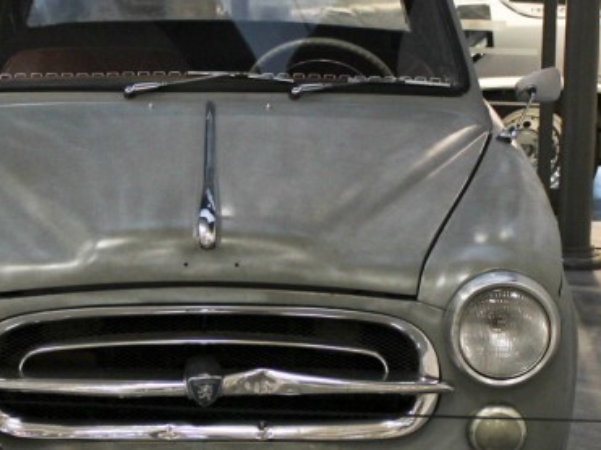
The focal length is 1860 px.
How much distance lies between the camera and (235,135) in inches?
188

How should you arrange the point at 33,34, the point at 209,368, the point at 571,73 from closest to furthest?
the point at 209,368, the point at 33,34, the point at 571,73

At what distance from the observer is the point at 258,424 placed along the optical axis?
13.6 ft

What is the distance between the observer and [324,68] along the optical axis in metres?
5.43

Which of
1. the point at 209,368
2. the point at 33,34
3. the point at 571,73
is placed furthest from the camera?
the point at 571,73

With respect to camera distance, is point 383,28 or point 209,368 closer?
point 209,368

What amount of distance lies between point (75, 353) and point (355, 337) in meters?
0.63

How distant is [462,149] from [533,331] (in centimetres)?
78

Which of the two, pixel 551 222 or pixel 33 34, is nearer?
pixel 551 222

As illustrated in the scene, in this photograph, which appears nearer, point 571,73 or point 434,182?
point 434,182

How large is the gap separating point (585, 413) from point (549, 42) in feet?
11.9

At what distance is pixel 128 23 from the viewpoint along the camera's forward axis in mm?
5483

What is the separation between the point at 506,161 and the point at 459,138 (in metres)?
0.14

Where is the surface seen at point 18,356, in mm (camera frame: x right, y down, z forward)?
(-634, 297, 4164)

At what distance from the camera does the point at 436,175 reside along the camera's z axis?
15.3ft

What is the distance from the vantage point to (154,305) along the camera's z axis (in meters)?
4.12

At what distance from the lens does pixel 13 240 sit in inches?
168

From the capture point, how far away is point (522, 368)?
4186mm

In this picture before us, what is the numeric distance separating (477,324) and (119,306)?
2.62 feet

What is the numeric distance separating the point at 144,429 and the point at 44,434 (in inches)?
8.8

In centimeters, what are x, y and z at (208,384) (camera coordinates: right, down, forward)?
(-20, 35, 407)

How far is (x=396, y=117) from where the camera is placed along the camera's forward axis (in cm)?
503

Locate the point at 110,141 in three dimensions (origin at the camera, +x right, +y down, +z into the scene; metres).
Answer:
(-0.48, -0.21, 4.75)
